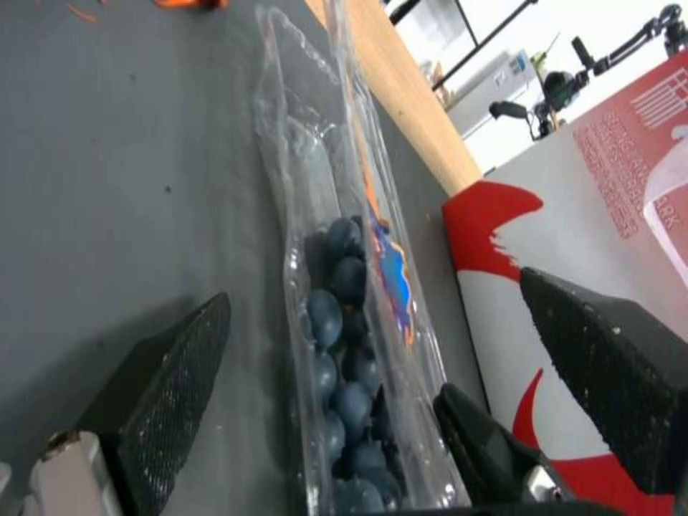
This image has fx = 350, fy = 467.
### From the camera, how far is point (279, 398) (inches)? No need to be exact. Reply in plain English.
Point (279, 398) is at a depth of 6 in.

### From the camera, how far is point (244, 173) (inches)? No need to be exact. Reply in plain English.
Point (244, 173) is at a depth of 7 in.

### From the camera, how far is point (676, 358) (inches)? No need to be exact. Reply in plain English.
Point (676, 358) is at a depth of 3 in.

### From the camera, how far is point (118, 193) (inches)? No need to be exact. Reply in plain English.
Point (118, 193) is at a depth of 5 in.

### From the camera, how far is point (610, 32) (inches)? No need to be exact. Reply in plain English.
Point (610, 32) is at a depth of 96 in.

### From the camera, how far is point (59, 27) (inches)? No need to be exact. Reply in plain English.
Point (59, 27) is at a depth of 5 in.

